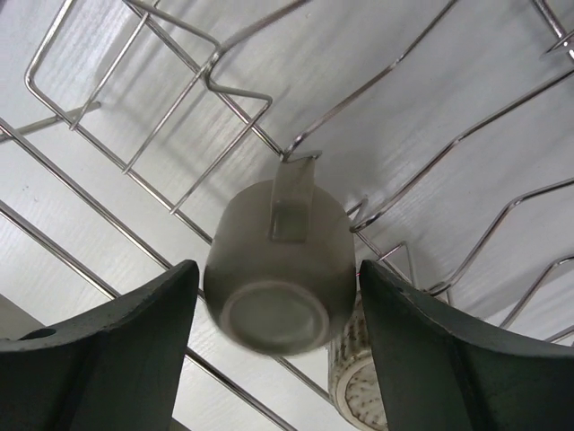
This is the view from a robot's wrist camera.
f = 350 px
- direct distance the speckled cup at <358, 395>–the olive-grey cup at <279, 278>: 8.1 centimeters
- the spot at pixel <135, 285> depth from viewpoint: 23.5 centimeters
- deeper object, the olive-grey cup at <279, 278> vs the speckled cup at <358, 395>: The speckled cup
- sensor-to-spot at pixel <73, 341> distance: 6.5 centimeters
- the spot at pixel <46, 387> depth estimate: 5.5 centimeters
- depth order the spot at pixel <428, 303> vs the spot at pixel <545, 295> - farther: The spot at pixel <545, 295>
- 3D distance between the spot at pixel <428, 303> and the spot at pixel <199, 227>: 14.7 centimeters
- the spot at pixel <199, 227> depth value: 21.0 centimeters
